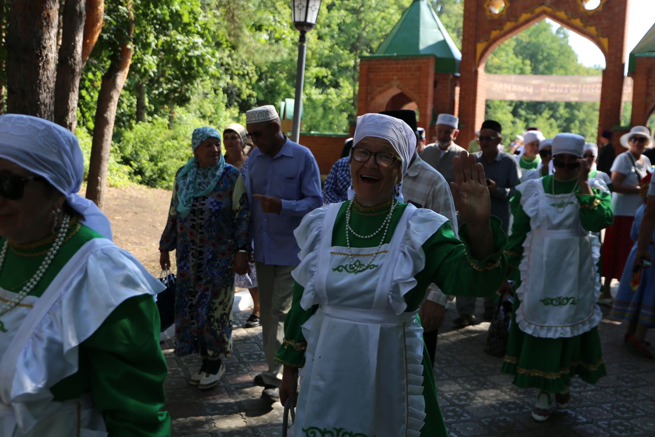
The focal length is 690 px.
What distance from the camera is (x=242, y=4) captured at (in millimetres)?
22746

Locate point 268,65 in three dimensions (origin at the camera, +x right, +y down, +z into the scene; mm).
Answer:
(-3537, -9133, 40865)

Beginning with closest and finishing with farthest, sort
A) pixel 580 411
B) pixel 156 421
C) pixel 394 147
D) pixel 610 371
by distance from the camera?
pixel 156 421 → pixel 394 147 → pixel 580 411 → pixel 610 371

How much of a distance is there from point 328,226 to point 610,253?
737 cm

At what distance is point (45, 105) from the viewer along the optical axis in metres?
6.23

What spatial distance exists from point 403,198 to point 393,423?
215 cm

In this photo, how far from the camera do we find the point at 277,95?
144ft

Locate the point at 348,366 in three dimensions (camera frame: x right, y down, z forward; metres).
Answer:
(0.08, 0.61, 2.85)

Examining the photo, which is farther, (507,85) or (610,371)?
(507,85)

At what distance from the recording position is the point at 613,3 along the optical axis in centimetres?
1857

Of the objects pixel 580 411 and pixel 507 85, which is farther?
pixel 507 85

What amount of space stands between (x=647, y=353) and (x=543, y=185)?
8.61ft

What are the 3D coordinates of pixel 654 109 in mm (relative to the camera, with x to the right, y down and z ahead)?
(8554, -2846, 18177)

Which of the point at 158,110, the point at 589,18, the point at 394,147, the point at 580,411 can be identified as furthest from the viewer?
the point at 158,110

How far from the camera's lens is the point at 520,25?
65.1 feet

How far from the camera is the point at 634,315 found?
24.6 feet

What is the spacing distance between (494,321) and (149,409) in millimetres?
5554

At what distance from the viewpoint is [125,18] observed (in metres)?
11.9

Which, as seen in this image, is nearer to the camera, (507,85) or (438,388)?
(438,388)

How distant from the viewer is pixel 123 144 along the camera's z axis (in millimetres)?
24542

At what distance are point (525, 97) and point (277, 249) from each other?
20.4m

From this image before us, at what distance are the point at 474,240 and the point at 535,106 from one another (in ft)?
222

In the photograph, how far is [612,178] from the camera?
902 cm
